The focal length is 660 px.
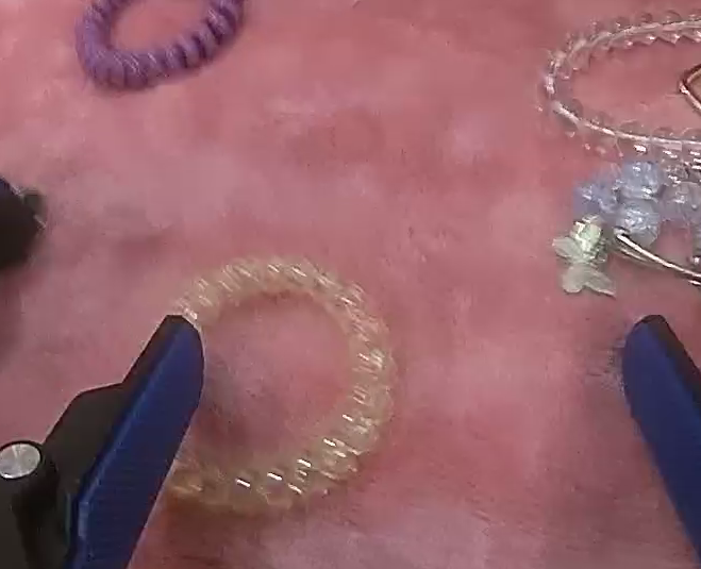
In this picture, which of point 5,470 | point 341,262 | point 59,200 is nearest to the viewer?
point 5,470

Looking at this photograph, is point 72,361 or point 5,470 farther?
point 72,361

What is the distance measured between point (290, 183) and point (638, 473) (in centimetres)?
9.4

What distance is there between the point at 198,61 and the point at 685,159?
12.6 centimetres

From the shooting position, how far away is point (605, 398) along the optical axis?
11.2 centimetres

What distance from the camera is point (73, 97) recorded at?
172 millimetres

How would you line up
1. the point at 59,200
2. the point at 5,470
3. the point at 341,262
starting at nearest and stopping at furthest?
the point at 5,470, the point at 341,262, the point at 59,200

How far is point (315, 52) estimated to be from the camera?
0.16 meters

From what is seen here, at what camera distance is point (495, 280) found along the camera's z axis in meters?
0.13

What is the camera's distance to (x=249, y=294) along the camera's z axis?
13.5 centimetres

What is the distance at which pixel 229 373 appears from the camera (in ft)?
0.42

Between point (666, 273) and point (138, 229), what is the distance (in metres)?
0.12

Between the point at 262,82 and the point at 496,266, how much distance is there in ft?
0.25

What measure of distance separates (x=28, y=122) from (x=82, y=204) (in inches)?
1.64

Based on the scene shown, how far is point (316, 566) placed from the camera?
0.11 metres

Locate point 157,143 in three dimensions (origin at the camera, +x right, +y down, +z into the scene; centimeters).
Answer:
(-4.9, -3.4, 15.8)

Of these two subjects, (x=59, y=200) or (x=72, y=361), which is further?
(x=59, y=200)

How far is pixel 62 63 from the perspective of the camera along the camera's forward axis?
179 mm

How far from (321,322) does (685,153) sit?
0.282 ft

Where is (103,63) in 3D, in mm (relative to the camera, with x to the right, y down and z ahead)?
(-72, -60, 170)

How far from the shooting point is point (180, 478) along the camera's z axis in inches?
4.77

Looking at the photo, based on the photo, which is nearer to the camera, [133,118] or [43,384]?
[43,384]

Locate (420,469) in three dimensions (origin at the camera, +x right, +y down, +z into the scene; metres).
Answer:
(0.012, 0.033, 0.114)
